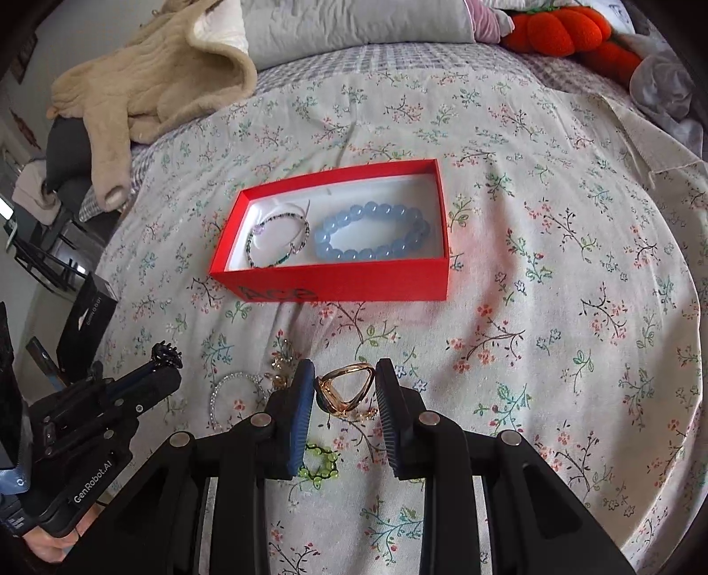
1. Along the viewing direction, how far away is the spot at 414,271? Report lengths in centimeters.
approximately 16.2 centimeters
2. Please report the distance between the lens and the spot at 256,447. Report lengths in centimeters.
approximately 6.1 centimeters
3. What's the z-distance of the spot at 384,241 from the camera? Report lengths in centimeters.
approximately 18.7 centimeters
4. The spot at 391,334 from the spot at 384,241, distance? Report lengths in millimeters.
approximately 66 millimeters
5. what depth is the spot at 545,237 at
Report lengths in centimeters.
approximately 19.4 centimeters
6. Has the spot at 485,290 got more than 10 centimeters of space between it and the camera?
yes
